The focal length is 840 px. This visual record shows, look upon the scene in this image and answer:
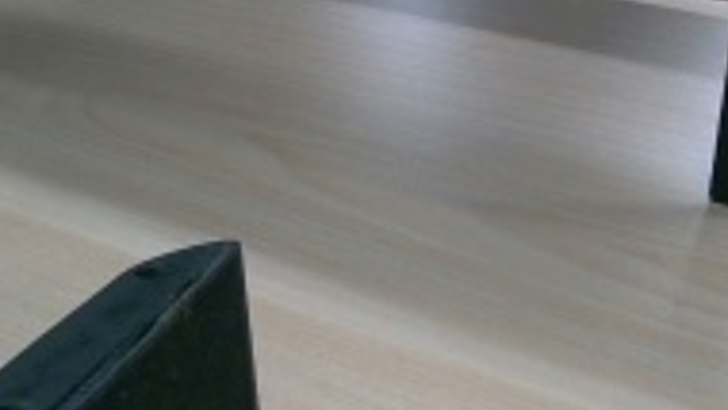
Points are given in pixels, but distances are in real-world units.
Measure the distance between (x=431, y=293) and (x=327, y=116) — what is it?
9.7 centimetres

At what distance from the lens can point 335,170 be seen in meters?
0.247

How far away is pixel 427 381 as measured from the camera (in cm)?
17.1

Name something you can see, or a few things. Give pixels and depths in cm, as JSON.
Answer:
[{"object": "pale wooden desk", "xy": [484, 339], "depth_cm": 18.0}]

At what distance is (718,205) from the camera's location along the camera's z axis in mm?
220

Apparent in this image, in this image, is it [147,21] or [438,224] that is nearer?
[438,224]

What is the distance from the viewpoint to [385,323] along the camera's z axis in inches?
7.39

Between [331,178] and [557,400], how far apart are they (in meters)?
0.104

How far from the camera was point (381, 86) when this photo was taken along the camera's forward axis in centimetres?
29.4

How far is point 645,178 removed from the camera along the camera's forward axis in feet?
0.766

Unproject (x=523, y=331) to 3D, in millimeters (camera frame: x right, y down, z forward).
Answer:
(35, 28, 182)

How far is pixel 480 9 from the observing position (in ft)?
1.165

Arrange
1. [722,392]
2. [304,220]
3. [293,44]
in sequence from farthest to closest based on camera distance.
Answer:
[293,44]
[304,220]
[722,392]

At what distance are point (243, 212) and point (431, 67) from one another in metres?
0.108

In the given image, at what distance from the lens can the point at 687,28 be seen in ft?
1.089

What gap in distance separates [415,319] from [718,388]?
0.067m

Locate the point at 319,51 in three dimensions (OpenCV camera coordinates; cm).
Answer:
(-1.5, -5.7, 32.3)

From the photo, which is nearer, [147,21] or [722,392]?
[722,392]
